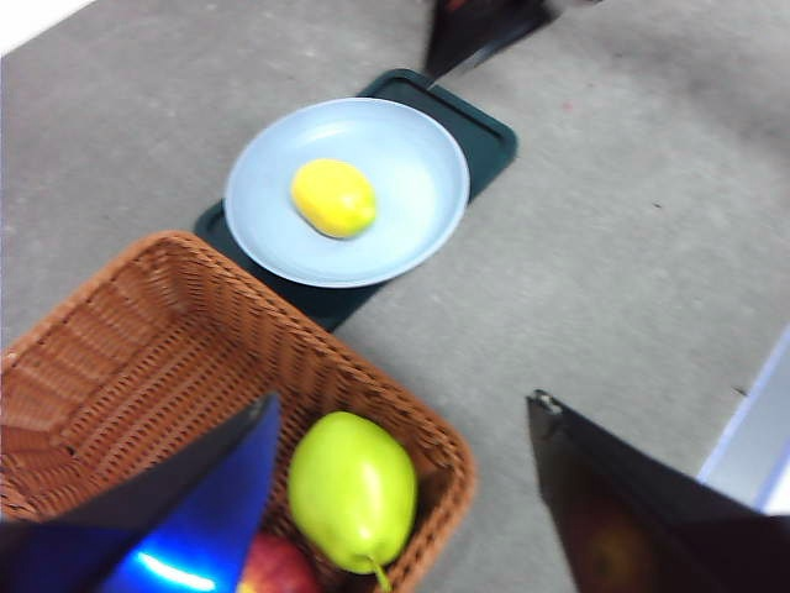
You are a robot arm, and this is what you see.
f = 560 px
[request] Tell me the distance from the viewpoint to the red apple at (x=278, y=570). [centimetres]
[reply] 5.5 cm from the camera.
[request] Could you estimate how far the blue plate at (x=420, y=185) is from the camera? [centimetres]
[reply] It's 48.8 cm away.
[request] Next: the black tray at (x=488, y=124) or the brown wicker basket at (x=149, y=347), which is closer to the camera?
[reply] The brown wicker basket, it seems.
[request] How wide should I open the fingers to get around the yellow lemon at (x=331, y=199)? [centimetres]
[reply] Just about 6.9 cm.
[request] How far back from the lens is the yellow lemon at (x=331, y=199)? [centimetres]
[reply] 43.1 cm, roughly.
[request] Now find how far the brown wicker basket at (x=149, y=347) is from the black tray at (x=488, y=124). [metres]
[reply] 0.347 m or so.
